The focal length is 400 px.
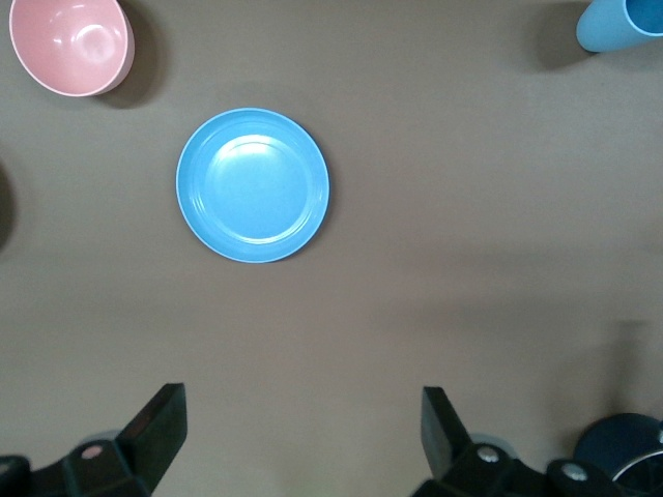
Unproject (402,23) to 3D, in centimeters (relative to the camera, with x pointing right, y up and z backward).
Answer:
(8.4, 27.8, -48.7)

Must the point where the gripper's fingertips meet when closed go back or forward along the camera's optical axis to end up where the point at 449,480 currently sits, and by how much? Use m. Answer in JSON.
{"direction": "back", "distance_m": 0.071}

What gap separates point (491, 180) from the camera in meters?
0.522

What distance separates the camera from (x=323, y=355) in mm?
581

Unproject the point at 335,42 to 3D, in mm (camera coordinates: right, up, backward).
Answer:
(1, 257, -494)

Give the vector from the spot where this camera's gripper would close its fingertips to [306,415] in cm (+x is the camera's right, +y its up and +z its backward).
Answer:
(-3.1, -19.0, -43.9)

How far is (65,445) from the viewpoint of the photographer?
62.9cm

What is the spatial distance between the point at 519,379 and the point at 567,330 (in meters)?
0.097

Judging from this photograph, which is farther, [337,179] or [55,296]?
[55,296]

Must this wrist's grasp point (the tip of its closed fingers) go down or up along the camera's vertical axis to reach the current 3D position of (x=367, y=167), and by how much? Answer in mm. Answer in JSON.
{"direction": "up", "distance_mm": 168}

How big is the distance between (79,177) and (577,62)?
26.05 inches

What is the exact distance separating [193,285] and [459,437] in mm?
509

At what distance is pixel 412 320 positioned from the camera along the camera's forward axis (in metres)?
0.565

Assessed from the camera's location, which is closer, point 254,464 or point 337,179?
point 337,179

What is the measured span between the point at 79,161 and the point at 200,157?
172mm

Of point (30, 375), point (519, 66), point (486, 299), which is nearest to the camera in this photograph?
point (519, 66)

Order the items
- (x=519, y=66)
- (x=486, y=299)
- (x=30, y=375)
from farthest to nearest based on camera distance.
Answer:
(x=30, y=375)
(x=486, y=299)
(x=519, y=66)

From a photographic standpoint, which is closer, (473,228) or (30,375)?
(473,228)

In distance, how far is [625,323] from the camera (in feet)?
1.822

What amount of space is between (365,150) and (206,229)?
0.767ft

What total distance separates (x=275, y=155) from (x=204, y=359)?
31.4 cm

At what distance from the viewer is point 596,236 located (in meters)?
0.532

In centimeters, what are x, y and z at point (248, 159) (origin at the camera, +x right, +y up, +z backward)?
(-11.2, 11.7, -52.1)

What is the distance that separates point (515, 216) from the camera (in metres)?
0.530

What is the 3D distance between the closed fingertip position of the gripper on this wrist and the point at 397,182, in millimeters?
403

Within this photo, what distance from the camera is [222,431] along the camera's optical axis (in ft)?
2.014

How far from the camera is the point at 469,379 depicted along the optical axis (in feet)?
1.907
